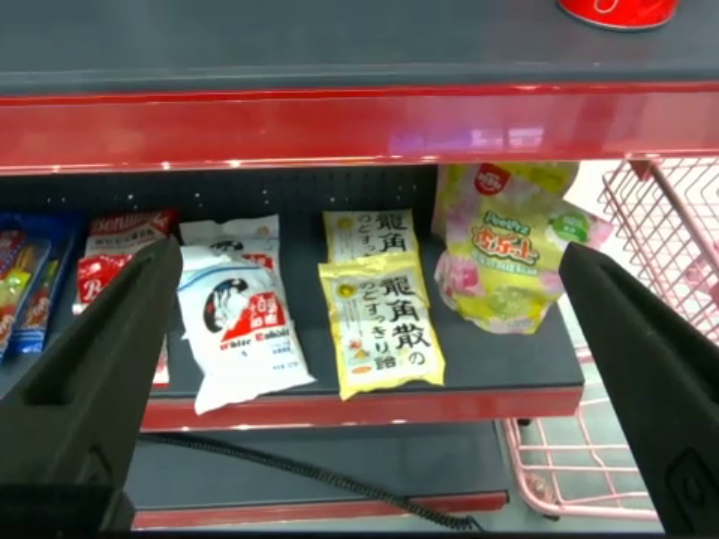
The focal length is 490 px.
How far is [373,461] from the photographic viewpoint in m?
0.847

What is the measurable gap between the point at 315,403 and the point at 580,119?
0.397 m

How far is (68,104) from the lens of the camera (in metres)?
0.230

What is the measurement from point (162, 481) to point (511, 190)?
2.373ft

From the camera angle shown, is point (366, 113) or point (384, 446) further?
point (384, 446)

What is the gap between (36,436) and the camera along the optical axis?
7.0cm

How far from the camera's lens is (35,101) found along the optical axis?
231 millimetres

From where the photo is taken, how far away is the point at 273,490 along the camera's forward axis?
81.6cm

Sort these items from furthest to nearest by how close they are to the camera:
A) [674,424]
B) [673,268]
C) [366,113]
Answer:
[673,268] > [366,113] > [674,424]

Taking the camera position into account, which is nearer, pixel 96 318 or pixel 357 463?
pixel 96 318

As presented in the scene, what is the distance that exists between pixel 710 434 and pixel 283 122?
0.691 ft

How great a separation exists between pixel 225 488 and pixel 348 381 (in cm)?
42.8

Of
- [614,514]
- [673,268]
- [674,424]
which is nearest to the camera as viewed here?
[674,424]

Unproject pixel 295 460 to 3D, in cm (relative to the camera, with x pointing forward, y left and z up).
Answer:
(84.4, 11.2, -33.0)

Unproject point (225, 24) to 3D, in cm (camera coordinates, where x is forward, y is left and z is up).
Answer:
(27.2, 7.5, 13.5)

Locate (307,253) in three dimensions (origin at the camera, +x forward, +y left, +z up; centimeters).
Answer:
(66.4, 7.2, 2.1)

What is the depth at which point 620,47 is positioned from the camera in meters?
0.258

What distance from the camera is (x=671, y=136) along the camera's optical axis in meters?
0.261

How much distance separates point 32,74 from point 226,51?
0.313 ft

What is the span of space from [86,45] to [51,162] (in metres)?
0.067

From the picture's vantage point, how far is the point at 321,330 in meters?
0.592

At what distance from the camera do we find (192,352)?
0.548 m

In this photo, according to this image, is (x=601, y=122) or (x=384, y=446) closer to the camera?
(x=601, y=122)
